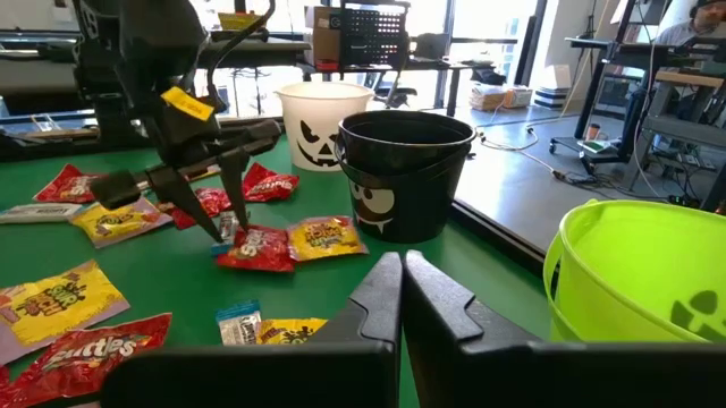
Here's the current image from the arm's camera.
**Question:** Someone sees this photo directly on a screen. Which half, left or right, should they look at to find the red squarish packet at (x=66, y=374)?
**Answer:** left

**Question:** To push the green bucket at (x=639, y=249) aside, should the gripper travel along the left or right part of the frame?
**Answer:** right

